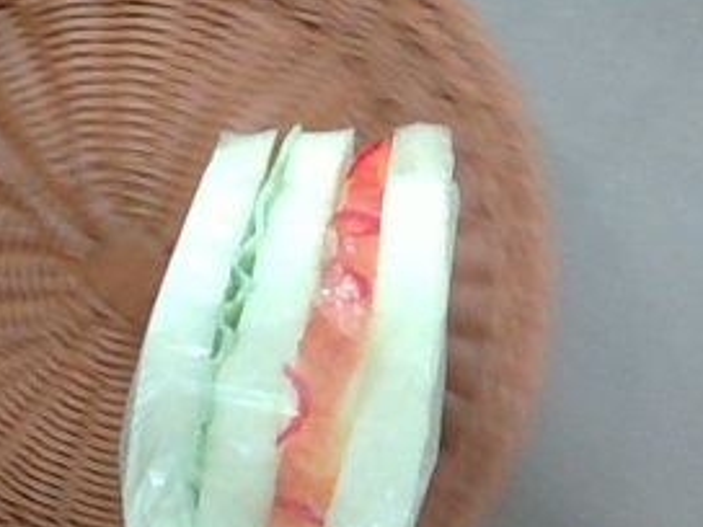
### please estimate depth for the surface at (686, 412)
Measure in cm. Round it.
about 37 cm

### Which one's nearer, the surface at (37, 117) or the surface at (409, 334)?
the surface at (409, 334)

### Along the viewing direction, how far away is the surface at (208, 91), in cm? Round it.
about 36 cm

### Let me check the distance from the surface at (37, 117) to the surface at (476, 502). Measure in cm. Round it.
about 21 cm

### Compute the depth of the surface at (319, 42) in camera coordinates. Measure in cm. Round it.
about 36 cm

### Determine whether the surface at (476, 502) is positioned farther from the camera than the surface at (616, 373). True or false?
false

